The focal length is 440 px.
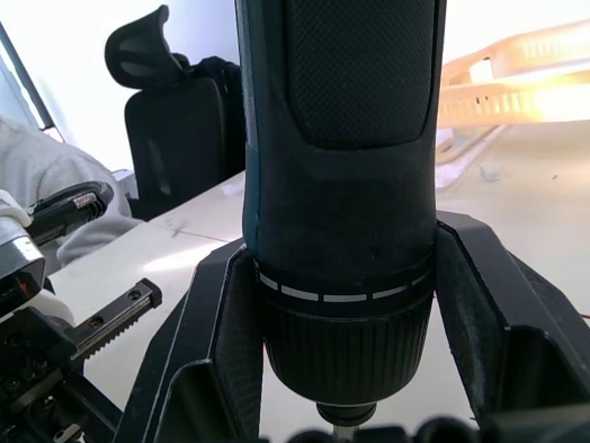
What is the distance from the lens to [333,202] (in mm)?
72

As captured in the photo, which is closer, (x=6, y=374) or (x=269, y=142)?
(x=269, y=142)

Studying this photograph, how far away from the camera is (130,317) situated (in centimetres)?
18.6

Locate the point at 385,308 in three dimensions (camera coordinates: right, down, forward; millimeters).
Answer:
(16, 16, 80)

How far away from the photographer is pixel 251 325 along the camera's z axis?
83 millimetres

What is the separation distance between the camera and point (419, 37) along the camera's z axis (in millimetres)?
66

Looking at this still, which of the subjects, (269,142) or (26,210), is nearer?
(269,142)

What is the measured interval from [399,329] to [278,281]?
0.025 m

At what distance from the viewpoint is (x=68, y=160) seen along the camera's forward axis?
0.832 m

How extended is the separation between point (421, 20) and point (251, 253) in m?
0.050

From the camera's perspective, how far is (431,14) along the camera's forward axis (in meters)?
0.066

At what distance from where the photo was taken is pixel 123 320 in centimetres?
18.4

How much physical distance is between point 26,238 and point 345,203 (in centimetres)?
10.6

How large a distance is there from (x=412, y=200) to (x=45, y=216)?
0.121 meters

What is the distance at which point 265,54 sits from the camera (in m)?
0.066

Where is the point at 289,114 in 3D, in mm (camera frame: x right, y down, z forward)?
(-1, -17, 68)

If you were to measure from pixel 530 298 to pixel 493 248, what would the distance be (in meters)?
0.012

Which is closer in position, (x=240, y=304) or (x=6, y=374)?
(x=240, y=304)

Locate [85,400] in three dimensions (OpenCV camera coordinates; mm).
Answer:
(-78, 66, 165)

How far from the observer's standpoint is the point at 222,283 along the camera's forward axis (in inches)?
2.95

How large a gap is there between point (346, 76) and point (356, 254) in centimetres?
2.9
